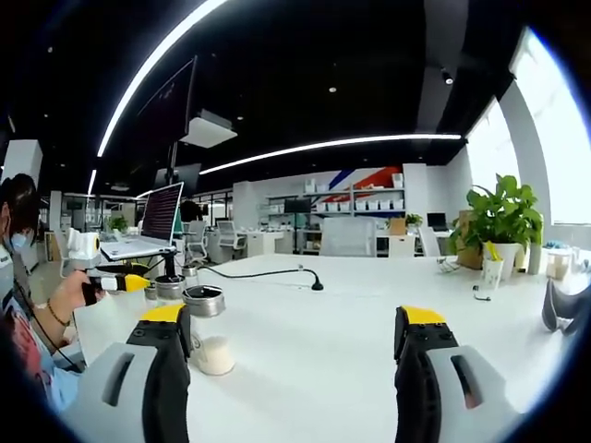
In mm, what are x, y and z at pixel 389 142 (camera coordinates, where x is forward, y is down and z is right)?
(3957, -1857, 2260)

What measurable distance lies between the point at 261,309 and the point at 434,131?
430.3 cm

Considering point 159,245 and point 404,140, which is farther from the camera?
point 404,140

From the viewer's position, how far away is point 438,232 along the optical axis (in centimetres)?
246.6

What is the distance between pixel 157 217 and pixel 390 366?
2.929ft

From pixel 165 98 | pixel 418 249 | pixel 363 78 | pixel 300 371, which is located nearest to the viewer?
pixel 300 371

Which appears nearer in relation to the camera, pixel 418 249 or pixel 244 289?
pixel 244 289

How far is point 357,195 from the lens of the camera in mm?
4994

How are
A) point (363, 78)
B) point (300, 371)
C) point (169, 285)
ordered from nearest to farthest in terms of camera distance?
point (300, 371)
point (169, 285)
point (363, 78)

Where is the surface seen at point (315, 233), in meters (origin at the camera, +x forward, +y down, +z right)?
(5.432, 0.370, 0.600)

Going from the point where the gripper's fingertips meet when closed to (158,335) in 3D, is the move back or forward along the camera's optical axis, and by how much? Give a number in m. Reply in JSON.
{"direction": "back", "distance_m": 0.066}

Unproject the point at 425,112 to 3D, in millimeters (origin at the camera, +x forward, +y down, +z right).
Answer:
(2362, -1850, 2233)

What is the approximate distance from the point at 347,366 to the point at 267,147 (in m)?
4.528

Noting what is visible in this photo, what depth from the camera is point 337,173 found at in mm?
5332

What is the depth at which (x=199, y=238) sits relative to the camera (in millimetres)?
2777

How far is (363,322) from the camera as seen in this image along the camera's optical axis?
0.342 meters

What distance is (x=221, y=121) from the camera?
2727 millimetres

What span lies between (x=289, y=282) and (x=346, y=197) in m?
4.763

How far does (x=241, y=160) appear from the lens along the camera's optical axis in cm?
435.4

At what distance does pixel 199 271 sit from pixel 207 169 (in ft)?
14.857

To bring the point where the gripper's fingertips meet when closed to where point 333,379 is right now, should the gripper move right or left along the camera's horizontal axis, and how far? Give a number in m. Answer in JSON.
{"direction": "right", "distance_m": 0.041}

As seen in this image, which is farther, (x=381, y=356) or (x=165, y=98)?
(x=165, y=98)

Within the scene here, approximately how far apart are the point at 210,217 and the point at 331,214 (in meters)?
3.625

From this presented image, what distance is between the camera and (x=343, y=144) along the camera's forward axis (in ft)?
14.305

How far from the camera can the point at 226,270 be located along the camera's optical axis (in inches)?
31.54

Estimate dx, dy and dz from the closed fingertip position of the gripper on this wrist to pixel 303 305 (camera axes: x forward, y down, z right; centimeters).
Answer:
(33.1, 15.7, 1.2)

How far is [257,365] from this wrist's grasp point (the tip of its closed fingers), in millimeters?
189
